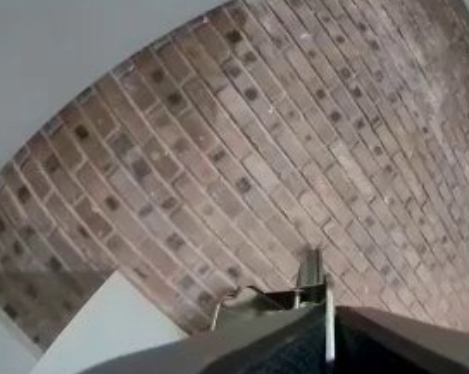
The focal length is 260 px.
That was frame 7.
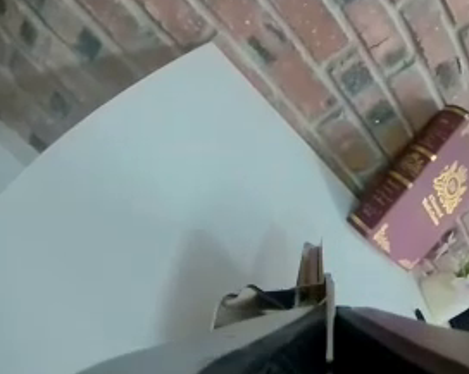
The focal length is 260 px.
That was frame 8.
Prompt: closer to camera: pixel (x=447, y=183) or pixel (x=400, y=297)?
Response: Pixel (x=447, y=183).

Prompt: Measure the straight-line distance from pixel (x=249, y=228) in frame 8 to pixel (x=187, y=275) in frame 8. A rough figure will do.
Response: About 7 cm.

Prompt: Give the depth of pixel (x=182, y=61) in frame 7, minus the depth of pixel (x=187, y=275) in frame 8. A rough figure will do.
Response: 55 cm.

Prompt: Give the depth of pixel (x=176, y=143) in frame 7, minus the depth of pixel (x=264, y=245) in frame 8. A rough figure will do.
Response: 51 cm.

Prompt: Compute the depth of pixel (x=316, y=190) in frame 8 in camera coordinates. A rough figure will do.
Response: About 31 cm.

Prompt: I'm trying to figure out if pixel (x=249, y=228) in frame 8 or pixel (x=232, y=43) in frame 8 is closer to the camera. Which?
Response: Pixel (x=249, y=228) in frame 8.

